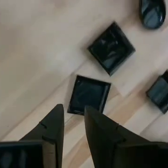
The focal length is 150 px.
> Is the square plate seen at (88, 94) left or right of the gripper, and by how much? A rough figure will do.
Looks like 33 millimetres to the right.
